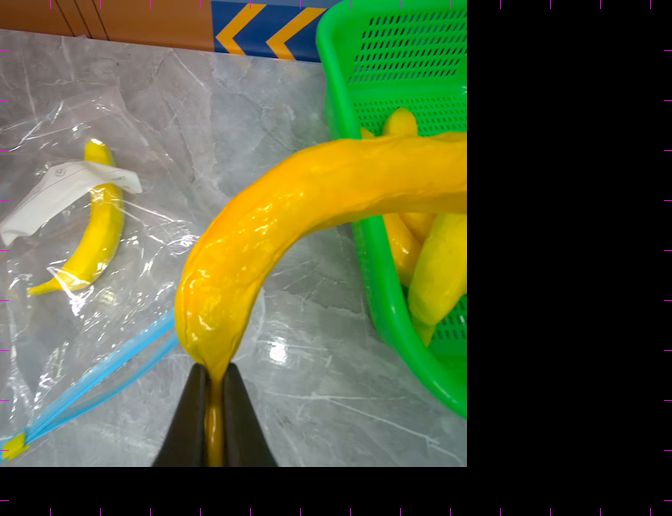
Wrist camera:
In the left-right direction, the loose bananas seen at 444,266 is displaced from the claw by eighteen centimetres to the right.
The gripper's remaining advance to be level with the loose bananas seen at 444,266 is eleven centimetres.
